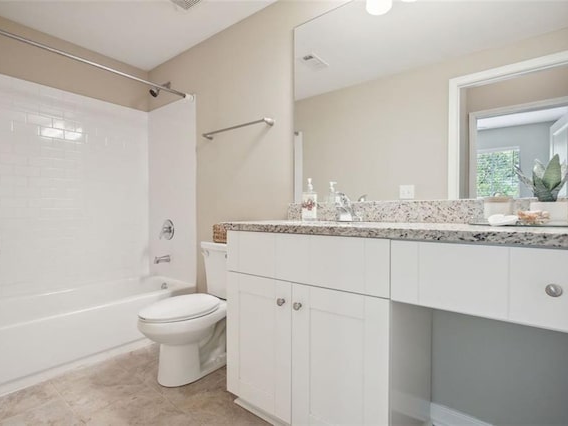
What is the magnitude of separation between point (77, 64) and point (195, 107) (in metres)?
1.03

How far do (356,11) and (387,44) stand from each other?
26 cm

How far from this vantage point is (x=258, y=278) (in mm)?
1345

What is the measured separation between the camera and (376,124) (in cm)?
156

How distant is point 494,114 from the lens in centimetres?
126

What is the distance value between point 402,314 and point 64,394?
5.86ft

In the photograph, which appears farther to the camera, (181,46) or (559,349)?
(181,46)

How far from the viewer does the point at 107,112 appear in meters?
2.65

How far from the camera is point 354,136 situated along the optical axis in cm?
164

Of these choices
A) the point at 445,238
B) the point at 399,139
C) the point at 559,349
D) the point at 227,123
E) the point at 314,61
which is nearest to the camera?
the point at 445,238

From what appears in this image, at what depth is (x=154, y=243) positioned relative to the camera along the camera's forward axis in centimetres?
287

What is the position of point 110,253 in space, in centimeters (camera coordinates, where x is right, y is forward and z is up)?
(-151, 267, -35)

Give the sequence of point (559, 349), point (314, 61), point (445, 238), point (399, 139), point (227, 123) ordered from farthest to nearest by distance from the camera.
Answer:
point (227, 123) > point (314, 61) > point (399, 139) > point (559, 349) > point (445, 238)

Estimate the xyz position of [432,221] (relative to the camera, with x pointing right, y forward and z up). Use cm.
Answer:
(66, 138, -4)

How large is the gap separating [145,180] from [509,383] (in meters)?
2.95

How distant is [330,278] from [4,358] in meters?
1.80

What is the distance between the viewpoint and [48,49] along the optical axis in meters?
1.79

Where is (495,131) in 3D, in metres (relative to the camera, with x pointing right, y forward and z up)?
(0.85, 1.25, 0.33)

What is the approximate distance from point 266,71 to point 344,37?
1.79 feet

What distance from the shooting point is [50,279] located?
91.2 inches

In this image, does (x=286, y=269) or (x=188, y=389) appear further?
(x=188, y=389)

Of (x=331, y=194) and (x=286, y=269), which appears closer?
(x=286, y=269)

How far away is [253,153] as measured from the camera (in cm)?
207
